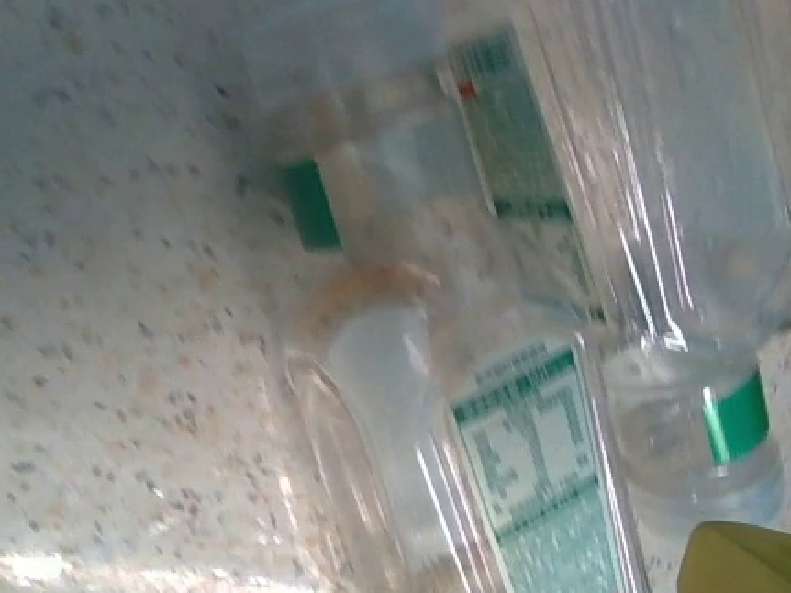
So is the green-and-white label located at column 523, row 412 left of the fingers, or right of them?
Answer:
Right.
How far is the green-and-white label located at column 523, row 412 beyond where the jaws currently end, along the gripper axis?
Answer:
1.8 in.
